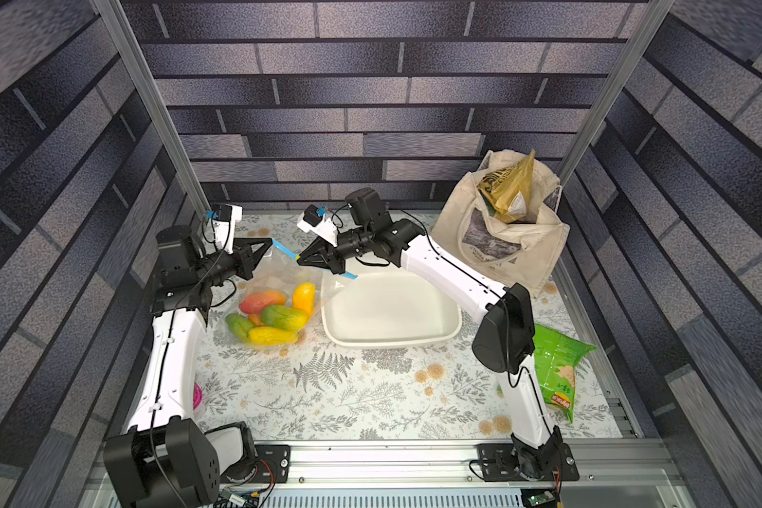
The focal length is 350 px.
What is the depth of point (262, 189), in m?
1.205
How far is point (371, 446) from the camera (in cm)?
79.2
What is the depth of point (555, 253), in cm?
93.0
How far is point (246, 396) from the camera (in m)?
0.847
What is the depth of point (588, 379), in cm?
87.3
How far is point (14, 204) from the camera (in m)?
0.567
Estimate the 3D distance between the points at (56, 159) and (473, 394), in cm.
100.3
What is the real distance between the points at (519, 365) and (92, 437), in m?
0.866
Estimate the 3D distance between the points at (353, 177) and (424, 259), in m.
0.625
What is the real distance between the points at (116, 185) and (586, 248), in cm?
126.3
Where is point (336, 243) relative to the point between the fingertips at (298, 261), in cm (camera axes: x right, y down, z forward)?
8.8, -4.0, -5.0
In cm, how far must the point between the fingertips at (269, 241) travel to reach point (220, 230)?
11.8
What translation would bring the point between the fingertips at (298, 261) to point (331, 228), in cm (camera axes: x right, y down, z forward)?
7.7, -6.9, -6.3
